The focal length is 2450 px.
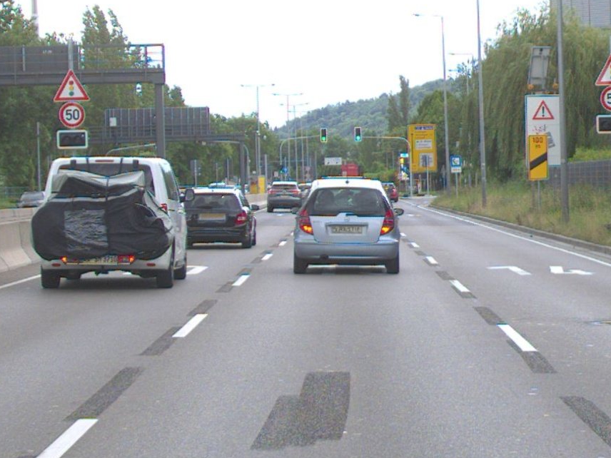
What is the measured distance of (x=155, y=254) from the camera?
108 feet

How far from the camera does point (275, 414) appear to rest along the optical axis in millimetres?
16096

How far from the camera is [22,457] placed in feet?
43.9

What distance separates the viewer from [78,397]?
17.4m

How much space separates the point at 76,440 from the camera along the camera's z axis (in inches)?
569

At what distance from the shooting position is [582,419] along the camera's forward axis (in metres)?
15.6

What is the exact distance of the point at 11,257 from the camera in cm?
4028

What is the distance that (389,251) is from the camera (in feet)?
129

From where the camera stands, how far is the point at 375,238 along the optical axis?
129ft
